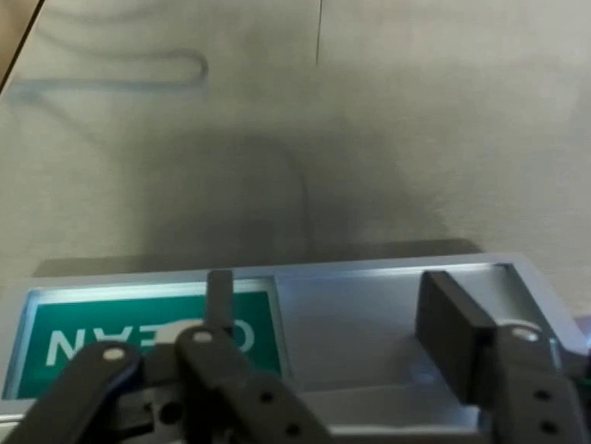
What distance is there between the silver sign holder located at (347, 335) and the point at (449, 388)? Approx. 3.3 centimetres.
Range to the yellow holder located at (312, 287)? I can't see the yellow holder here.
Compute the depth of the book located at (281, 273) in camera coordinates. This photo doesn't show any book.
